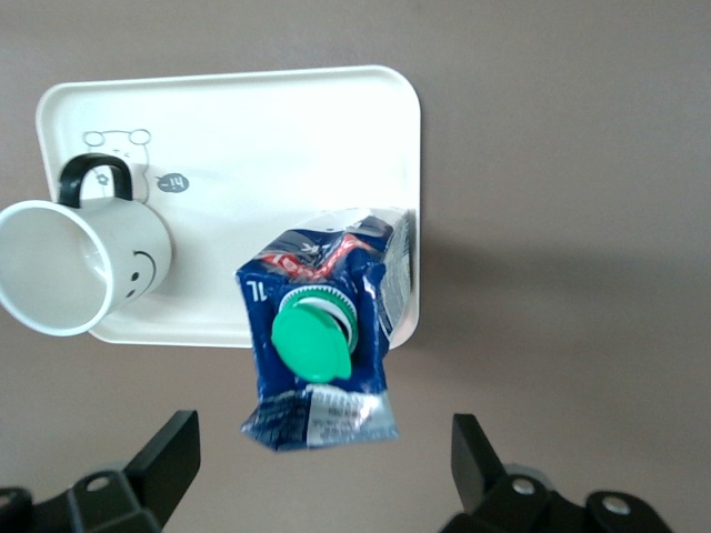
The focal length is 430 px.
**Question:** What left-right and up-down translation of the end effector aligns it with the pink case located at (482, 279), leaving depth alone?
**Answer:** I don't see the pink case anywhere in the frame.

**Question:** TCP to the milk located at (316, 345), side/vertical/depth components?
**Answer:** 0.4 cm to the left, 3.4 cm up, 1.1 cm back

